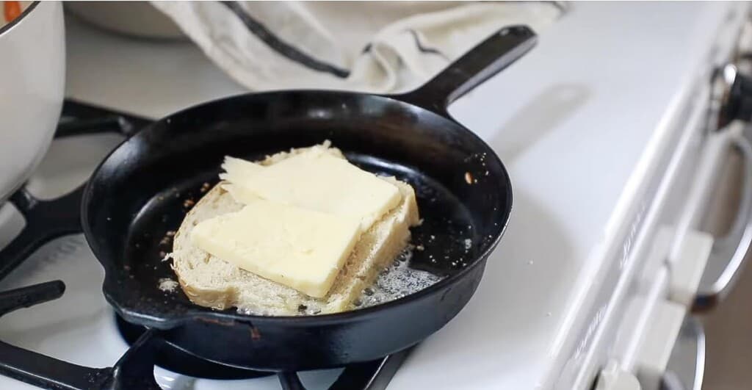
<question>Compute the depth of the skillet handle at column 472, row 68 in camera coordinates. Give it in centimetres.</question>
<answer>76.9 centimetres</answer>
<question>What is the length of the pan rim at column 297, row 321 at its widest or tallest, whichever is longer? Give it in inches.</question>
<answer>7.6 inches</answer>
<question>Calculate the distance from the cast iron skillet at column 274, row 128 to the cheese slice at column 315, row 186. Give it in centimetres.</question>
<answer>9.8 centimetres</answer>
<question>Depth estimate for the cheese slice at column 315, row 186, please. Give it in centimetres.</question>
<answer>69.1 centimetres</answer>
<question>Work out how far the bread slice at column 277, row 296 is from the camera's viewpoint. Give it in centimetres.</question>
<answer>62.9 centimetres</answer>
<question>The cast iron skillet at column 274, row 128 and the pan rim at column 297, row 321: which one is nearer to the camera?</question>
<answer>The pan rim</answer>
